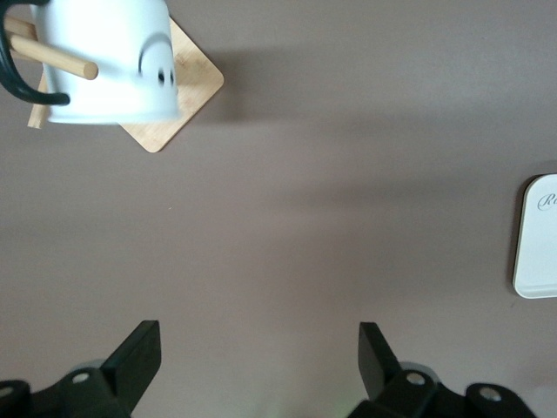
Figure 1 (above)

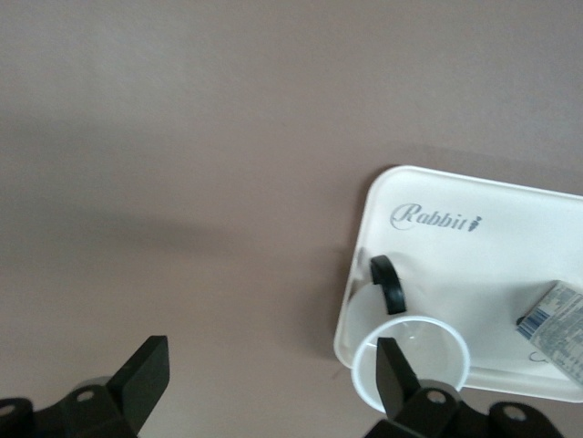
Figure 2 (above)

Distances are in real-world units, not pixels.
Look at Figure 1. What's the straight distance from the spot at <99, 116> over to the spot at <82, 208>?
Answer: The vector from the spot at <99, 116> to the spot at <82, 208> has a length of 0.382 m.
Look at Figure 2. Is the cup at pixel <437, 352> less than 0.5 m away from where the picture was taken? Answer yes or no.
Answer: Yes.
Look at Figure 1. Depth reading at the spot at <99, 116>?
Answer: The spot at <99, 116> lies at roughly 0.224 m from the camera.
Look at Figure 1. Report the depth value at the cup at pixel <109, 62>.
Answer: The distance from the camera to the cup at pixel <109, 62> comes out to 0.216 m.
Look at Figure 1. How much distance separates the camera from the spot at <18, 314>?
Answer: The range from the camera to the spot at <18, 314> is 0.596 m.
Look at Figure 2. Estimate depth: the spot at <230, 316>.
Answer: Relative to the camera, the spot at <230, 316> sits at a depth of 0.372 m.
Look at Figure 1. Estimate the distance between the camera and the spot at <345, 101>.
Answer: Looking through the camera, the spot at <345, 101> is about 0.503 m away.
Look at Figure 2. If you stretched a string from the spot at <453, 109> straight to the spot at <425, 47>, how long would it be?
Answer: A string stretched from the spot at <453, 109> to the spot at <425, 47> would measure 0.061 m.
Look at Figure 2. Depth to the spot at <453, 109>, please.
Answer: The spot at <453, 109> lies at roughly 0.318 m from the camera.
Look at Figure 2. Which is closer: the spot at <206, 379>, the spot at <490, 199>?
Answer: The spot at <206, 379> and the spot at <490, 199> differ in depth, and the closer of them is the spot at <490, 199>.
